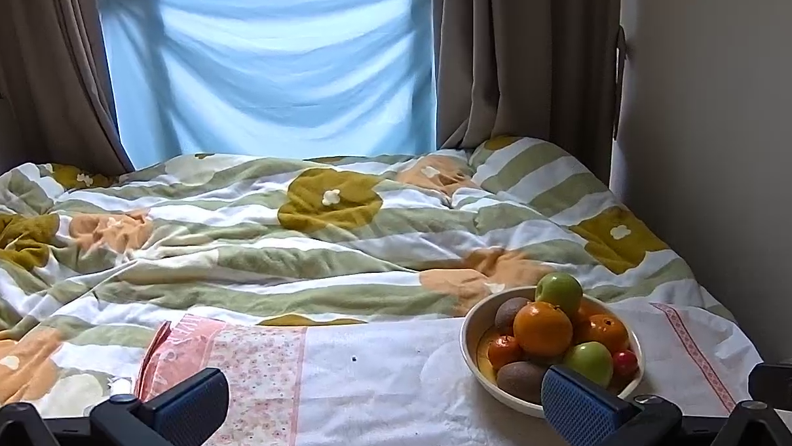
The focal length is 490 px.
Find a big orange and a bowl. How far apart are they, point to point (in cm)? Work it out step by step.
Big orange: at (543, 330), depth: about 44.6 cm
Bowl: at (481, 315), depth: about 53.3 cm
Gap in the image plane: about 4.4 cm
Depth gap = 53.3 - 44.6 = 8.7 cm
Distance = sqrt(gap in the image plane^2 + depth gap^2) = sqrt(4.4^2 + 8.7^2) = 9.7 cm
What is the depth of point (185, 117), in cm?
159.2
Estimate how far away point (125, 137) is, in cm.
158.1
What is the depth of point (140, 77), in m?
1.499
